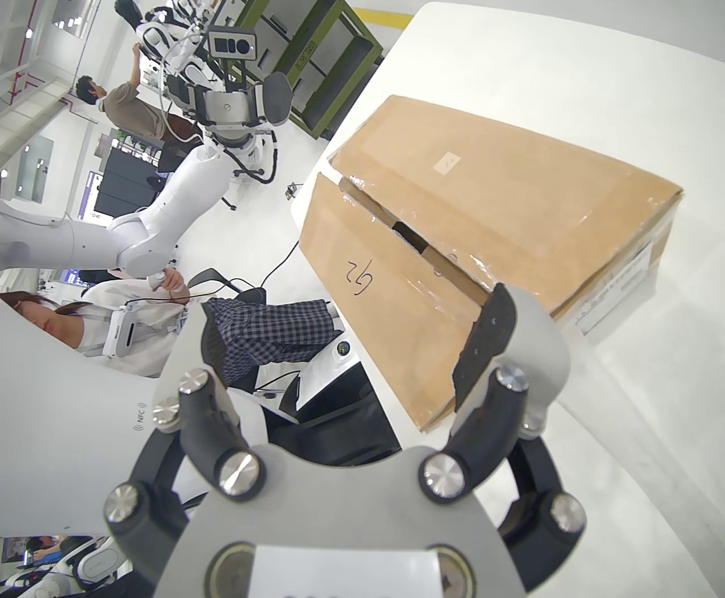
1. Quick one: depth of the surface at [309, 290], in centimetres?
Maybe 165.2 centimetres.
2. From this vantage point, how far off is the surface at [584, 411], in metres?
0.267 metres or so.
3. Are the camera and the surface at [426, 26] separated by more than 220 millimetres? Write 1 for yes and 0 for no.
1
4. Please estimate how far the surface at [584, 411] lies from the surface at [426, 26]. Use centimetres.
Approximately 72.5 centimetres.
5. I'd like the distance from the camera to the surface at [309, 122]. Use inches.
I'd say 71.4 inches.
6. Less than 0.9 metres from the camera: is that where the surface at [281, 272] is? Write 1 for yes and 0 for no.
0
